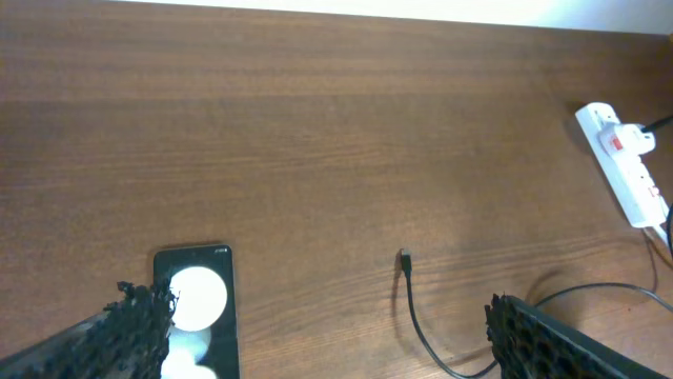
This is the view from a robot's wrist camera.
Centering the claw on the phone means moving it 11.8 cm to the left and 18.3 cm down.
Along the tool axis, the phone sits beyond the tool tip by 14.2 cm.
